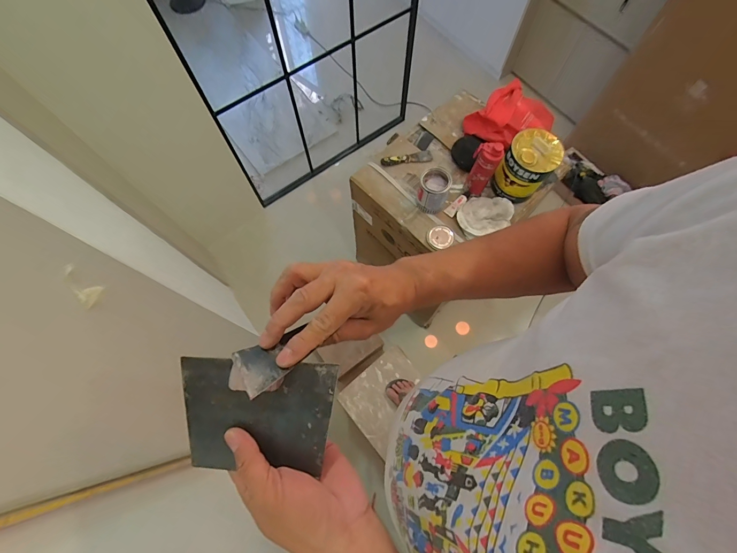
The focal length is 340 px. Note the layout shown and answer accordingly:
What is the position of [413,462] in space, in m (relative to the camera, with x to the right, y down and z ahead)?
(0.044, 0.180, 0.329)

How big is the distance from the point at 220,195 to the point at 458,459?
6.422 feet

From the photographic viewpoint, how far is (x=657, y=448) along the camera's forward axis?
0.549 ft

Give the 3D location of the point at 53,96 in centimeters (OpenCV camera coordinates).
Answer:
(-142.0, -81.2, 153.9)

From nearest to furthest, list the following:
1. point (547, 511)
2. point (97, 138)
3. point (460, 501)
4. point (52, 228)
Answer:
point (547, 511)
point (460, 501)
point (52, 228)
point (97, 138)

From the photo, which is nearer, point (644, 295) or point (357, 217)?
point (644, 295)

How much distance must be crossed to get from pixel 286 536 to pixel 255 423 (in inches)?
3.40

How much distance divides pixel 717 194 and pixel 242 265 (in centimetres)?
206.6

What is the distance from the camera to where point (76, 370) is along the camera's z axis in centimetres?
48.7

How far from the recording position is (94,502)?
1.259 ft

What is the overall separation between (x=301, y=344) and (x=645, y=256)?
0.252 meters

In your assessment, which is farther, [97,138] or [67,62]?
[97,138]

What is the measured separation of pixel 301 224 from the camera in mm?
2136

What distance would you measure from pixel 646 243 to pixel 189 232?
201.9 centimetres

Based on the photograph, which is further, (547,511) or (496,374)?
(496,374)

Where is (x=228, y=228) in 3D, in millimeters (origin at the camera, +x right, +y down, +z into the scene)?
(-809, -277, 1975)

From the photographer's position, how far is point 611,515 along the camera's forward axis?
0.173m

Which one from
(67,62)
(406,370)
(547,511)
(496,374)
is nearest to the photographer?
(547,511)

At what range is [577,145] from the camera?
1.917 m

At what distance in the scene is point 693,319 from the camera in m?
0.178

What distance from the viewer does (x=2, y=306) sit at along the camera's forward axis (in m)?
0.452

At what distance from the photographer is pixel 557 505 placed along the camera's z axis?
20.0cm

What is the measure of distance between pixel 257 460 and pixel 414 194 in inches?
41.10
